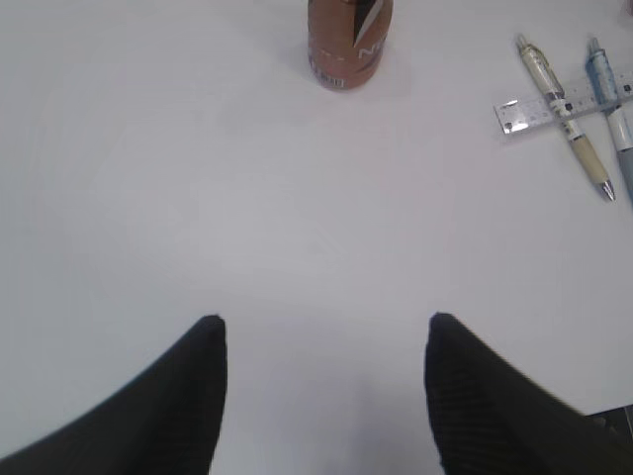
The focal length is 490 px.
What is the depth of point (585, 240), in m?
0.373
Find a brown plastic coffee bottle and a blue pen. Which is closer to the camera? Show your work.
Brown plastic coffee bottle: at (348, 30), depth ~ 30.5 cm
Blue pen: at (598, 69), depth ~ 38.8 cm
Compare the depths: 30.5 < 38.8
Answer: brown plastic coffee bottle
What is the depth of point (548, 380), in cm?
35.8
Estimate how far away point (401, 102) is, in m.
0.389
